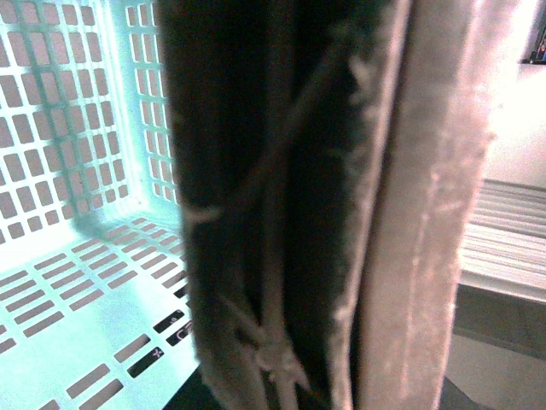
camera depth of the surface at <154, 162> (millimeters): 327
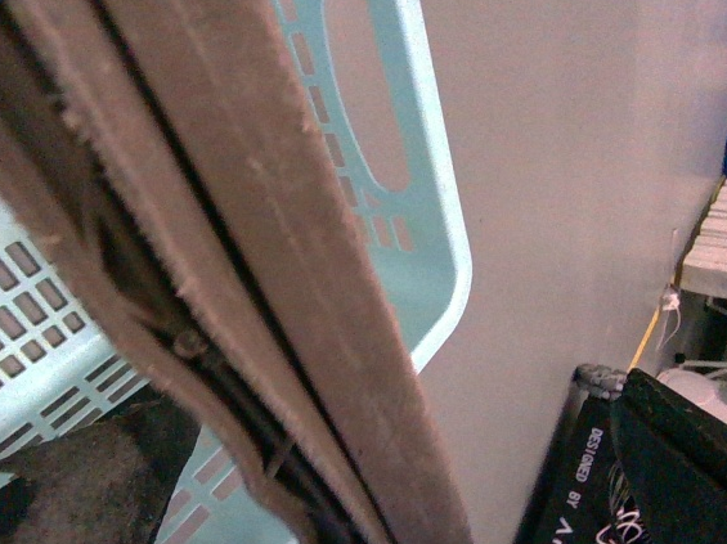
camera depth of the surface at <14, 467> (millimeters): 67
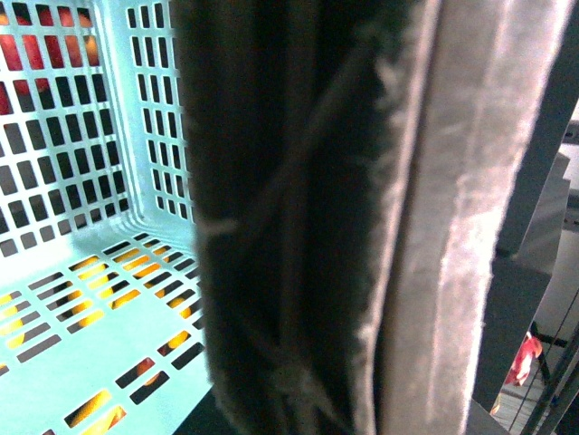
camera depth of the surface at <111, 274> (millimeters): 304
